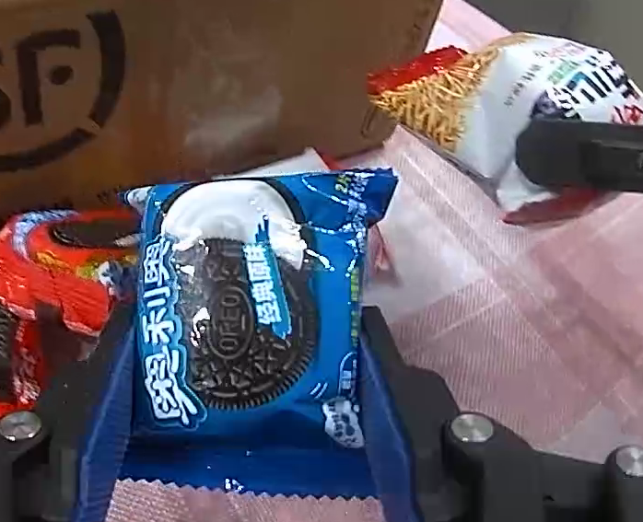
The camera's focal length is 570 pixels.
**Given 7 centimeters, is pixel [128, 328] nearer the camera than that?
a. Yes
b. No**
b

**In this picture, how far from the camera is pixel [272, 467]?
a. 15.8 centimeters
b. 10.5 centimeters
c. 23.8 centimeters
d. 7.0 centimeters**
b

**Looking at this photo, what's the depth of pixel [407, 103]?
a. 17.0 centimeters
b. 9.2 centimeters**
a

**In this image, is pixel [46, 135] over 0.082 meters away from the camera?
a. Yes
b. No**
a

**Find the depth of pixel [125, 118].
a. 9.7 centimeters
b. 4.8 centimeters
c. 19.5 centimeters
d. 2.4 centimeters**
c

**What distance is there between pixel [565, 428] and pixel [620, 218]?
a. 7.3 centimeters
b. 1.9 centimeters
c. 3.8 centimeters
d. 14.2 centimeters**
d

